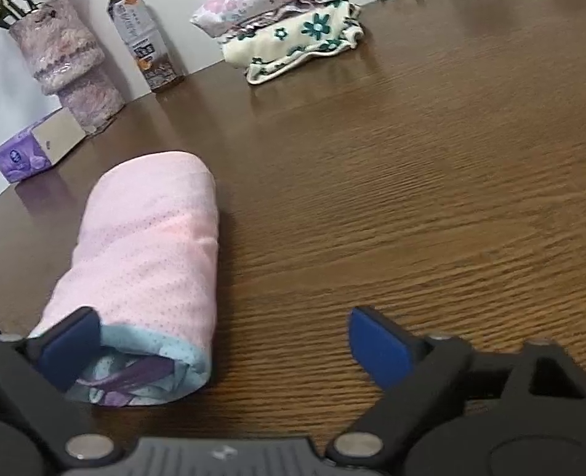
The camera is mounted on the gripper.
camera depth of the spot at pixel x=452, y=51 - 35.5cm
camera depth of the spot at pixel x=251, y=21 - 48.8cm
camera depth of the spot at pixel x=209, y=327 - 18.6cm
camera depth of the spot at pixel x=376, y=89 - 35.3cm
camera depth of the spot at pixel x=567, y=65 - 25.9cm
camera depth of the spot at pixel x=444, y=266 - 18.3cm
